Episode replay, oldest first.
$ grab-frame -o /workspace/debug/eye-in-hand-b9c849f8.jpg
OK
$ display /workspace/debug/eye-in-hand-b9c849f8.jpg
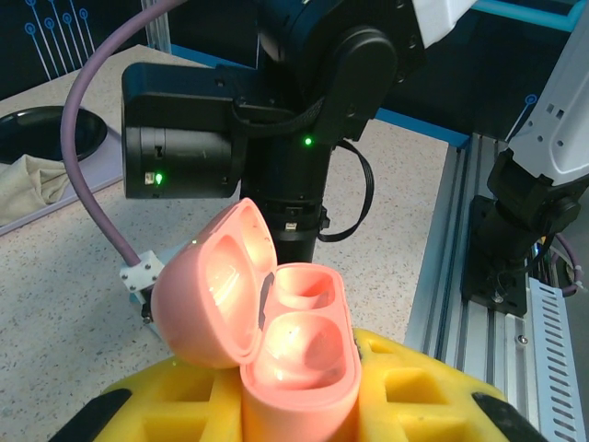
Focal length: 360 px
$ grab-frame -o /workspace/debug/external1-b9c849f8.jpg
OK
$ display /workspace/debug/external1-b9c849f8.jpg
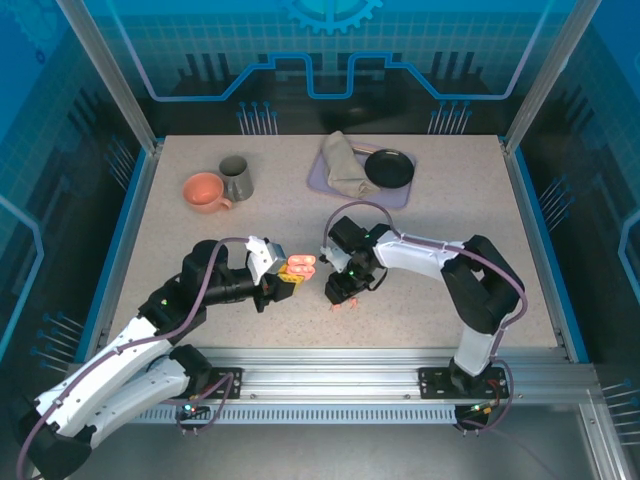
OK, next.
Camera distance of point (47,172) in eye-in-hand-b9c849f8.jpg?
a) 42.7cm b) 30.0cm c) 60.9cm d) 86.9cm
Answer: a)
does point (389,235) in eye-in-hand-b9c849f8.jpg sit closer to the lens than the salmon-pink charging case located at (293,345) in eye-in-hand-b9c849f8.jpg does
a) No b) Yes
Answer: a)
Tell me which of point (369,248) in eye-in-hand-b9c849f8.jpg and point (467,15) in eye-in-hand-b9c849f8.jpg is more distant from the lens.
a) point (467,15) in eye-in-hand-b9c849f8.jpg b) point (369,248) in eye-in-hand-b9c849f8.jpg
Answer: a)
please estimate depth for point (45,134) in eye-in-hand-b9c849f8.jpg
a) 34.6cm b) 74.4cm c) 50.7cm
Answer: c)
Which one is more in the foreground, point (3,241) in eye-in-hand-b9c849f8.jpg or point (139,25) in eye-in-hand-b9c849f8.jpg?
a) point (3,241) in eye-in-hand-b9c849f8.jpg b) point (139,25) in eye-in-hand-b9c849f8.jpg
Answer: b)
